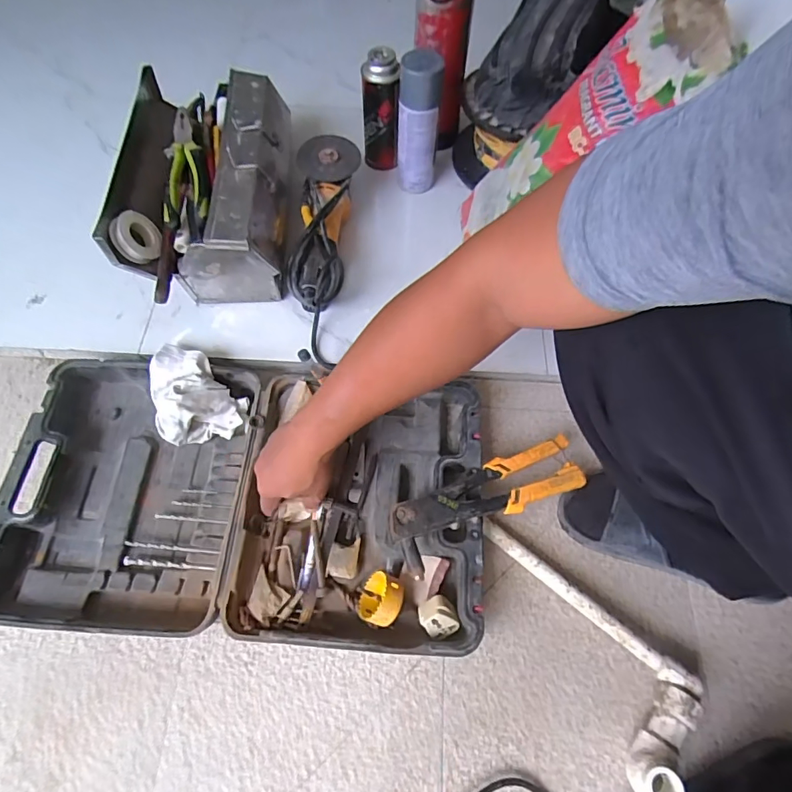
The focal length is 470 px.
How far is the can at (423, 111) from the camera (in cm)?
76.9
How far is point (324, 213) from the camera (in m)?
0.702
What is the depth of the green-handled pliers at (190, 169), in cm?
69.9
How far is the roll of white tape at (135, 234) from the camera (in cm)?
66.9
